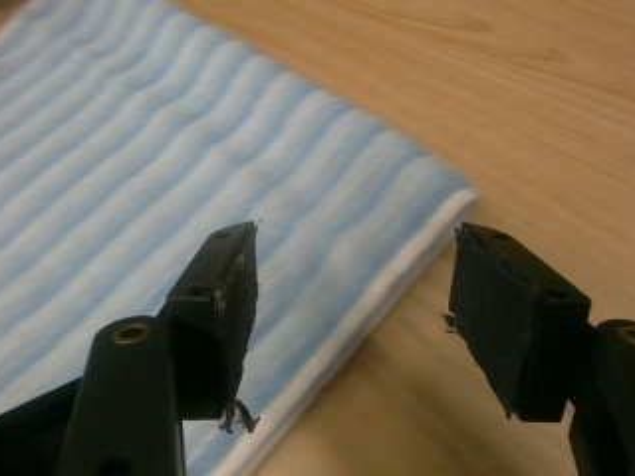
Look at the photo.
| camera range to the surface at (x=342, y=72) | 0.208 metres |
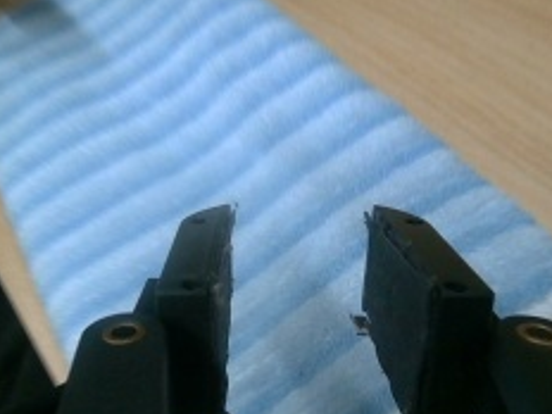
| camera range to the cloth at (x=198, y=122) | 0.224 metres |
